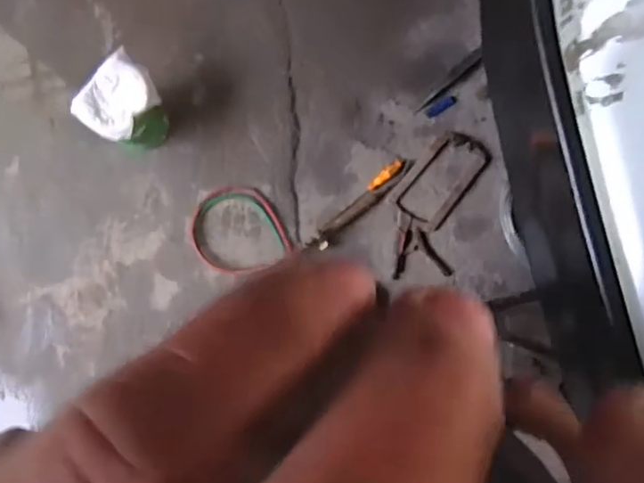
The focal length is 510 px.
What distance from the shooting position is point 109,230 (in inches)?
53.34

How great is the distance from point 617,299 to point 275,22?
3.509 ft

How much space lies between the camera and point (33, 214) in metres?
1.354

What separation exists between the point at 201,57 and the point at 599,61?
3.428 feet

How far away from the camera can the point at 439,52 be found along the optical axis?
144.0 centimetres

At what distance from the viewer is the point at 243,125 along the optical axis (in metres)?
1.403

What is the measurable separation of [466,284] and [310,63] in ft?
2.306

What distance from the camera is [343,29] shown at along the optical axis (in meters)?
1.418

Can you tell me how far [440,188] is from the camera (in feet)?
4.404

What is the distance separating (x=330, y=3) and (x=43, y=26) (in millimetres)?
802

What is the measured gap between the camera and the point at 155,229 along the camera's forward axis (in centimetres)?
136.7

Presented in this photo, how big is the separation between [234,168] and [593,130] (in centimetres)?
89.1

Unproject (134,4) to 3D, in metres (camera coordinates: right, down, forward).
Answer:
(-0.533, -0.670, 1.457)

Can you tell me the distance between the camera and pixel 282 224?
135.9 centimetres

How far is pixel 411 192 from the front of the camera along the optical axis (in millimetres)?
1347

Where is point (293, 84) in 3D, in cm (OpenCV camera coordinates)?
(-8.0, -41.4, 138.7)

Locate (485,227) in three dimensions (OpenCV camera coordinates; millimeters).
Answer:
(407, -32, 1334)

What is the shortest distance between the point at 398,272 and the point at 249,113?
1.912 ft
